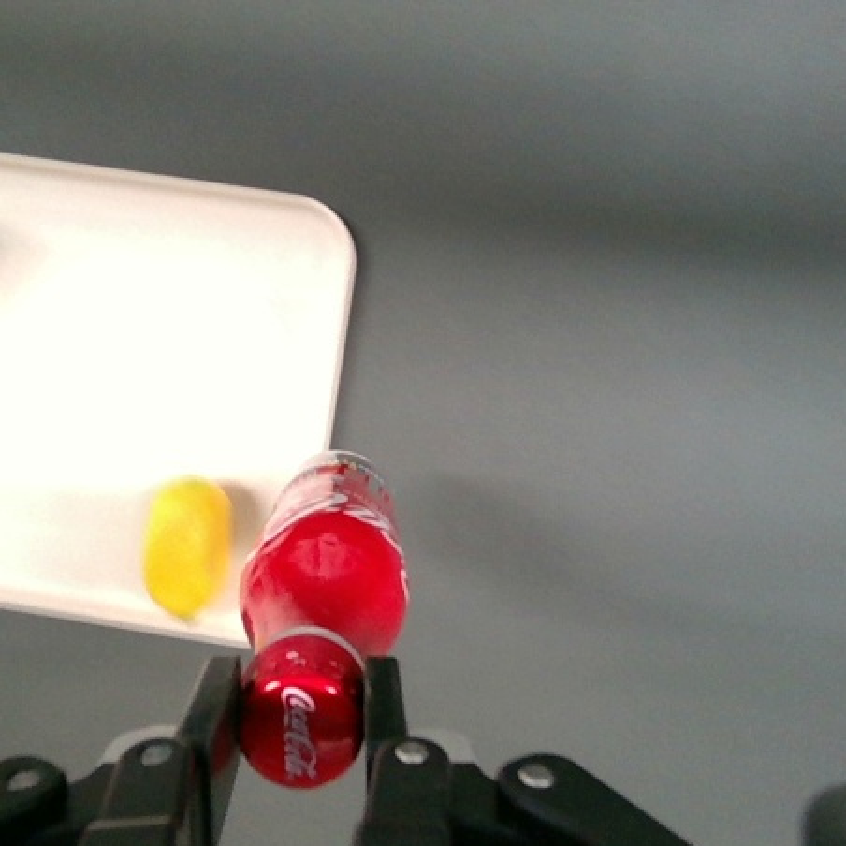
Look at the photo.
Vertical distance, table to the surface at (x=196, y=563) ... 4.6 centimetres
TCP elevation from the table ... 28.3 centimetres
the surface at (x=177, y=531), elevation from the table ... 4.8 centimetres
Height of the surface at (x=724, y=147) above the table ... 0.0 centimetres
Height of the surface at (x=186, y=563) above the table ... 4.8 centimetres
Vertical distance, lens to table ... 43.1 centimetres
